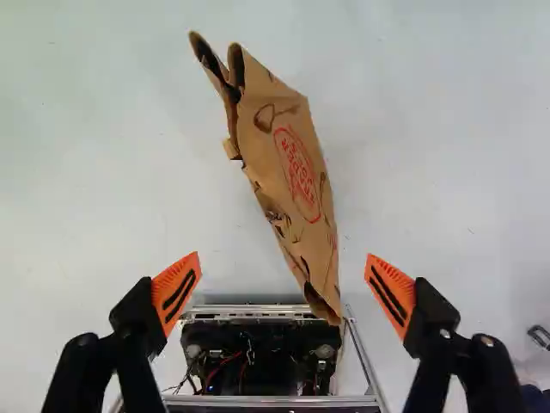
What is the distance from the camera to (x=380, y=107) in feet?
1.673

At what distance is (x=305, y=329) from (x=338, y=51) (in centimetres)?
74.0

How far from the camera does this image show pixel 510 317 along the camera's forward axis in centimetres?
73.7

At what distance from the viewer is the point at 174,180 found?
572 millimetres

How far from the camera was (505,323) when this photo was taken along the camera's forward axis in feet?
2.449

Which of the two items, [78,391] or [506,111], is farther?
[506,111]

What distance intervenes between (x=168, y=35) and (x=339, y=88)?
0.415 m

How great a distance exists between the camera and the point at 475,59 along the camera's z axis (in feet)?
1.555

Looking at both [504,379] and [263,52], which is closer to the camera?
[504,379]

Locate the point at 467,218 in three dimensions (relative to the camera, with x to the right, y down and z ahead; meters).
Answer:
(0.556, 0.012, 0.607)

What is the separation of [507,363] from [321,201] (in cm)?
38.1

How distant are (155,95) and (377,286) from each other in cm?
62.1

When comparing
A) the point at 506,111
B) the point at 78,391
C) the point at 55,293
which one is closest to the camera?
the point at 78,391

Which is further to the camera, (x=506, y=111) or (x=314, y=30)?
(x=506, y=111)

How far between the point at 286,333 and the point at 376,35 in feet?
2.663

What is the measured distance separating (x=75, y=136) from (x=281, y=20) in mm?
599

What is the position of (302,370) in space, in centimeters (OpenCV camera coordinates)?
(6.1, 46.1, 60.1)

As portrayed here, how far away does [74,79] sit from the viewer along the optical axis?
0.486 m

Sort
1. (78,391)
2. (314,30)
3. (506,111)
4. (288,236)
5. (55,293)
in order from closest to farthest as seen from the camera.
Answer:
(78,391) → (288,236) → (314,30) → (506,111) → (55,293)

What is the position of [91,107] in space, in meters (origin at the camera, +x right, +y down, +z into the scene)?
(-0.484, -0.272, 0.508)

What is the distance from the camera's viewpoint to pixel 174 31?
45.5cm

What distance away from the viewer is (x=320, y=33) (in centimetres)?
45.8

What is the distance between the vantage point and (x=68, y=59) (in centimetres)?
47.1
